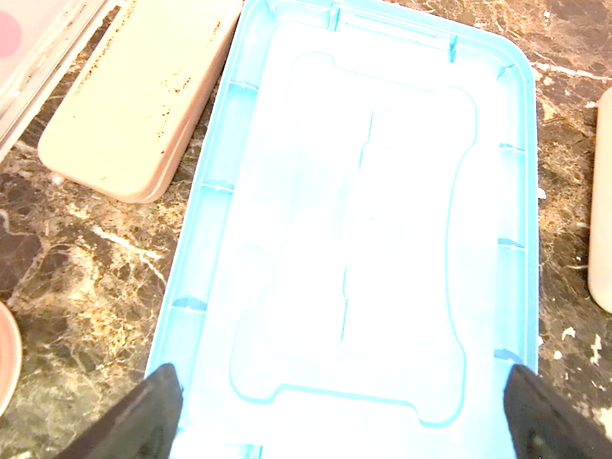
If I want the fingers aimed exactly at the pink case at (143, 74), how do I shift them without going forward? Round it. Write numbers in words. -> five inches to the left, then two inches up
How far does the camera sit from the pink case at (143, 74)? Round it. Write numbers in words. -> nine inches
